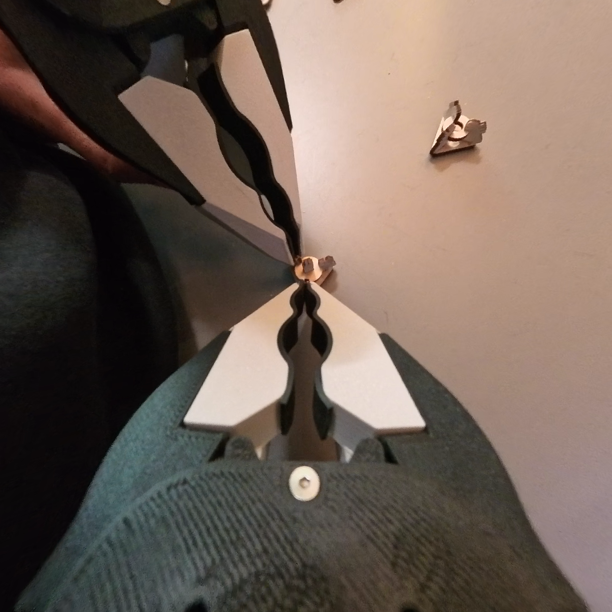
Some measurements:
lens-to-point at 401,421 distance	6 centimetres.
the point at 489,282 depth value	16 centimetres.
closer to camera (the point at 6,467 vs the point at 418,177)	The point at 6,467.
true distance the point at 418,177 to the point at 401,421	17 centimetres.
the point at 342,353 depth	9 centimetres.
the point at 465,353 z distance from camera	16 centimetres.
